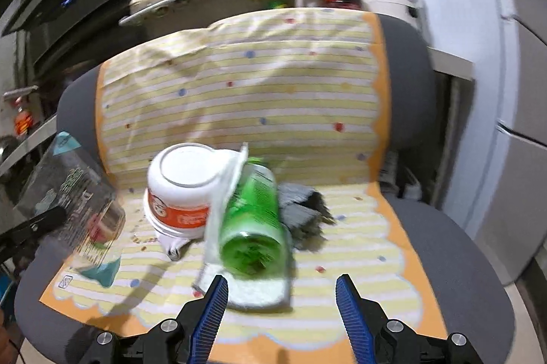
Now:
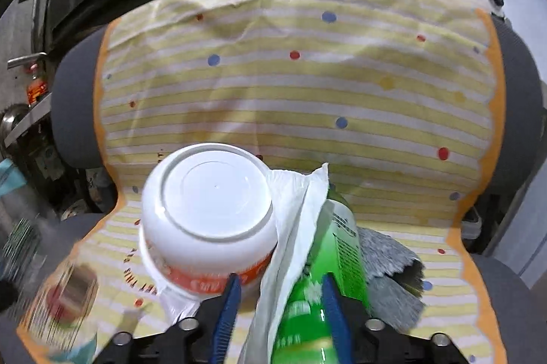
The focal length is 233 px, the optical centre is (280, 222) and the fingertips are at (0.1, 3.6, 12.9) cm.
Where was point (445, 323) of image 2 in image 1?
[354, 236]
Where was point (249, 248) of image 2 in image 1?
[209, 190]
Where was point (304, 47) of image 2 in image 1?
[236, 78]
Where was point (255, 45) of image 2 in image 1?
[206, 80]
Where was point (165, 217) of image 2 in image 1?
[163, 179]
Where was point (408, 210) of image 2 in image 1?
[328, 173]
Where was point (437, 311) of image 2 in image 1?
[348, 231]
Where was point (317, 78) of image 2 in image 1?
[245, 96]
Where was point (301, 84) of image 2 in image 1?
[236, 101]
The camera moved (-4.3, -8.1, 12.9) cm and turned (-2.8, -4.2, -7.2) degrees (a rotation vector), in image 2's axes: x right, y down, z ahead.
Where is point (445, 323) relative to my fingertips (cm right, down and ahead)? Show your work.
Same point in image 1: (354, 236)
Lens distortion: too large to triangulate
Estimated depth ≈ 17.5 cm
Right of the camera ≈ 16.6 cm
Down from the camera ≈ 10.2 cm
From the fingertips = (right, down, depth) - fingertips = (16.6, 10.2, 17.5) - (0.1, 3.6, 12.9) = (16.5, 6.6, 4.6) cm
Is that point where the fingertips would close? no
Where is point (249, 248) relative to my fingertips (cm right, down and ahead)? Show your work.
Same point in image 1: (209, 190)
Lens distortion: small
Corrected for the turn = (209, 190) rotated by (2.8, 4.2, 7.2) degrees = (232, 172)
Parallax in y = 172 - 248 = -76 px
Pixels from centre = 172 - 222 = -50 px
Depth = (focal length · move down - pixels from centre · move ahead) / parallax = (233 · (-8.1) - (-50) · 12.9) / (-76) = (-1887.3 - (-645)) / (-76) = -1242.3 / (-76) = 16.3 cm
Right of the camera = (x - centre x) · depth / focal length = (249 - 280) · 16.3 / 233 = -2.2 cm
Down from the camera = (y - centre y) · depth / focal length = (248 - 222) · 16.3 / 233 = 1.8 cm
From the fingertips = (right, down, depth) - fingertips = (-2.2, 1.8, 16.3) - (0.1, 3.6, 12.9) = (-2.3, -1.8, 3.4) cm
Is that point where the fingertips would close? no
